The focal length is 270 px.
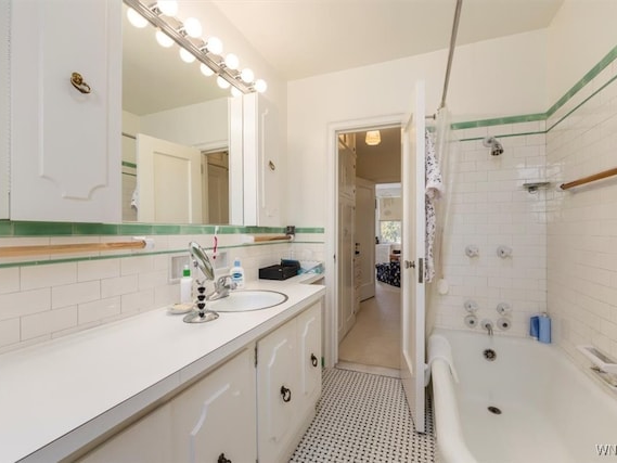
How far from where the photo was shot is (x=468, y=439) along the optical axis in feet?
4.62

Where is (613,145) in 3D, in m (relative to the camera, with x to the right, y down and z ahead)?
(1.36, -0.38, 1.18)

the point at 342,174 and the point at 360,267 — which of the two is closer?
the point at 342,174

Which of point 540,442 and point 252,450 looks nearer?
point 252,450

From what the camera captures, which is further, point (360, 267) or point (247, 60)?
point (360, 267)

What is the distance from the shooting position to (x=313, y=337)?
1.55m

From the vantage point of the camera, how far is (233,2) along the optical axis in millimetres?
1571

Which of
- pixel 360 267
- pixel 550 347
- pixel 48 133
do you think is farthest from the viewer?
pixel 360 267

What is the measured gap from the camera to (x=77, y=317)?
91 cm

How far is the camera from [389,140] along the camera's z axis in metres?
3.71

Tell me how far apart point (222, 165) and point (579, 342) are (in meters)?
2.23

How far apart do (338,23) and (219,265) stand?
1.69 metres

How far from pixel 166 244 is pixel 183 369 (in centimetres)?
72

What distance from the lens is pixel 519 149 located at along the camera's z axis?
71.5 inches

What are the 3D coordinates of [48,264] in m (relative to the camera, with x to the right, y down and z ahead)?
(-0.81, 0.10, 0.85)

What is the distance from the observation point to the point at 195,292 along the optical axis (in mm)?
1340

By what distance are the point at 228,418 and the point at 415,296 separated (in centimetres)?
114

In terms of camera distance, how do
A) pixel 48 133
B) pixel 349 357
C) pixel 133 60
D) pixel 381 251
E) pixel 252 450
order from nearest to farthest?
1. pixel 48 133
2. pixel 252 450
3. pixel 133 60
4. pixel 349 357
5. pixel 381 251

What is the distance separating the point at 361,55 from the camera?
2039 millimetres

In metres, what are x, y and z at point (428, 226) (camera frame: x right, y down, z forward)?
(0.72, -0.03, 1.59)

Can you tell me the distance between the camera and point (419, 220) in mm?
1491

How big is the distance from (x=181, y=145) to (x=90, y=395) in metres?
1.17

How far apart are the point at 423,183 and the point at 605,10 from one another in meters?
1.10
